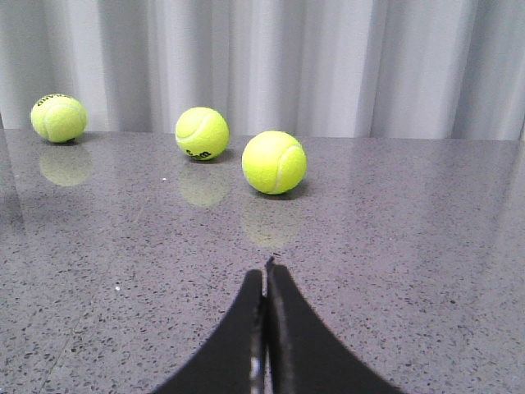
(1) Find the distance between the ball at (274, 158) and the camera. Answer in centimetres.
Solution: 39.5 centimetres
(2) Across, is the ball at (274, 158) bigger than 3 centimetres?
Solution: Yes
